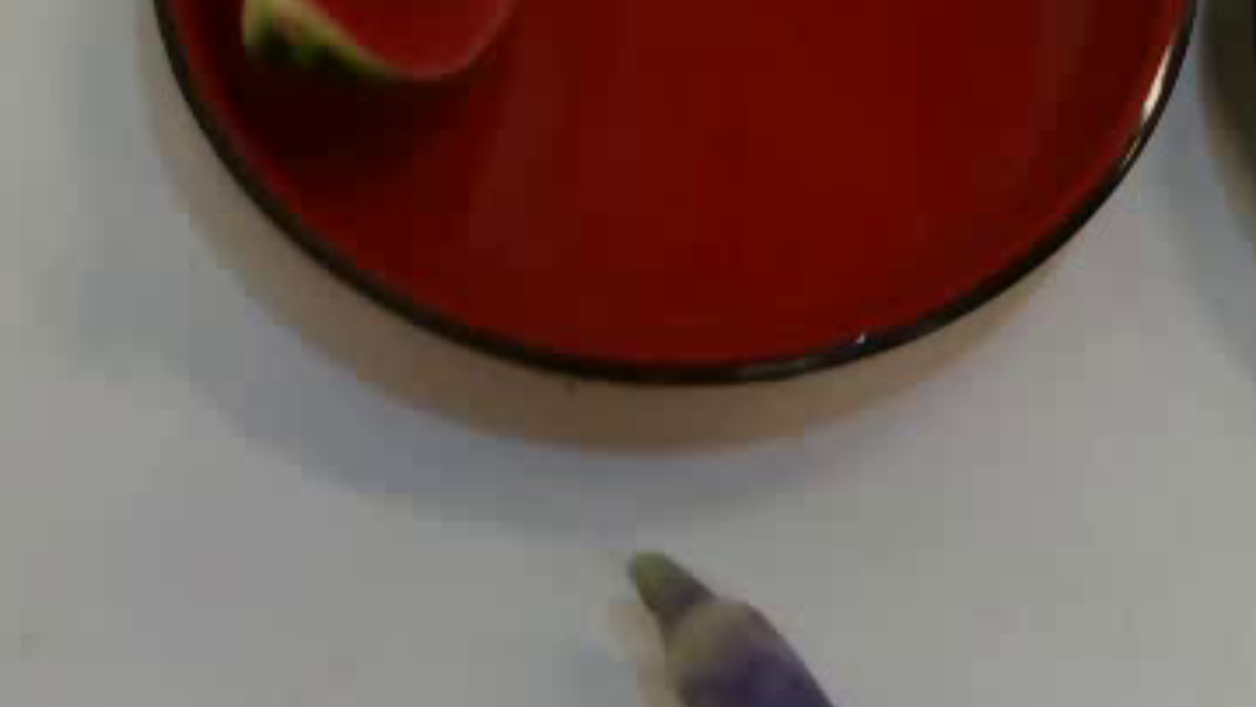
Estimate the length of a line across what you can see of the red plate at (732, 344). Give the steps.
Physical span ≈ 21.9 cm
Opposite edges: (190, 101), (1163, 101)
Span in pixels = 1163 - 190 = 973 px
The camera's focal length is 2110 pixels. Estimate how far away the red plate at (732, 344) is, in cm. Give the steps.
Depth = focal length * physical span / span in pixels = 2110 * 21.9 / 973 = 47.5 cm
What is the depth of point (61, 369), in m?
0.49
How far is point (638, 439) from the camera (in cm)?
49.7
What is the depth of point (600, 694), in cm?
47.3
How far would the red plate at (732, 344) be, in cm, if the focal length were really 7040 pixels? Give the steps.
Depth = focal length * physical span / span in pixels = 7040 * 21.9 / 973 = 158.5 cm
